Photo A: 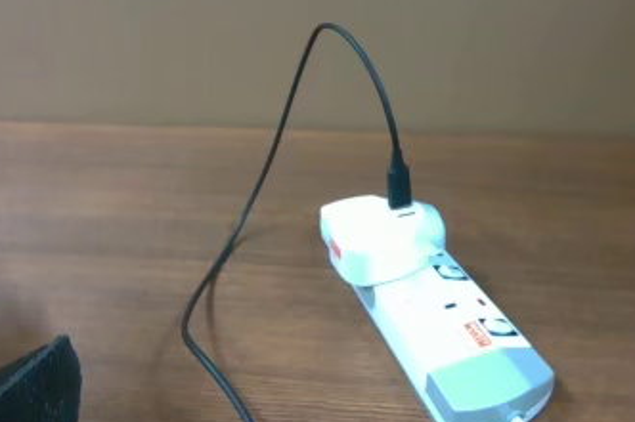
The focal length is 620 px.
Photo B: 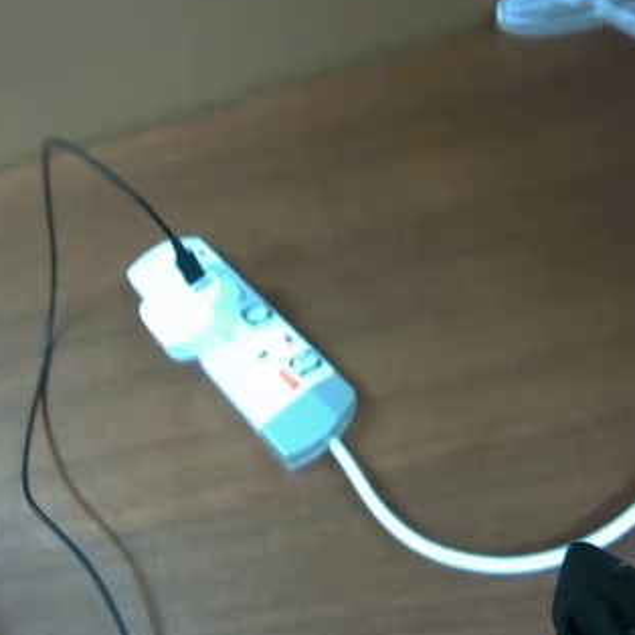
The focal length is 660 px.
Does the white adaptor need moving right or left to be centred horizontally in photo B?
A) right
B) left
A
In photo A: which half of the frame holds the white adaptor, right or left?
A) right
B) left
A
